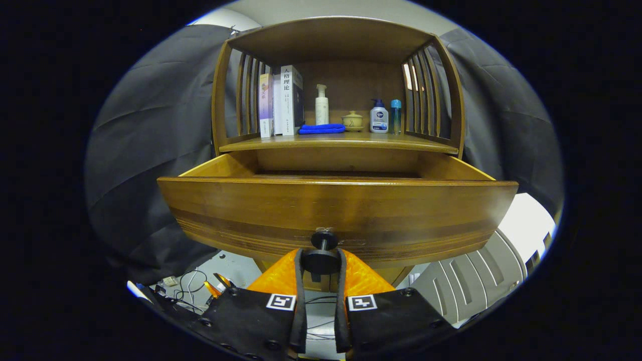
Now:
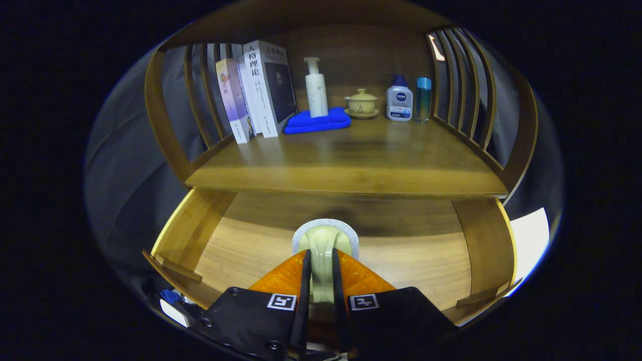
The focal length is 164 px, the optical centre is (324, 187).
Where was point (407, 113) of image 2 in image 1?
[384, 126]
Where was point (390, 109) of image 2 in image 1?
[372, 124]
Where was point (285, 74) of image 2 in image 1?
[300, 96]
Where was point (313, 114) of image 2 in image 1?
[318, 124]
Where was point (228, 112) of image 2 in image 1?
[261, 112]
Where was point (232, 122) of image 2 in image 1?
[262, 120]
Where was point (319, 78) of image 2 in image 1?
[325, 100]
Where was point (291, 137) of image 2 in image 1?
[302, 135]
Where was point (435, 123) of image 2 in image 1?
[407, 134]
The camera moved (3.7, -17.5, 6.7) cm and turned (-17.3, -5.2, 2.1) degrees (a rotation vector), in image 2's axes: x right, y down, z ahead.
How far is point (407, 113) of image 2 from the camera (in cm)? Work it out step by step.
In image 1: (384, 126)
Lens distortion: too large to triangulate
Depth ≈ 30.5 cm
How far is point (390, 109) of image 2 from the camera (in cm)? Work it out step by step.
In image 1: (372, 124)
Lens distortion: too large to triangulate
Depth ≈ 31.2 cm
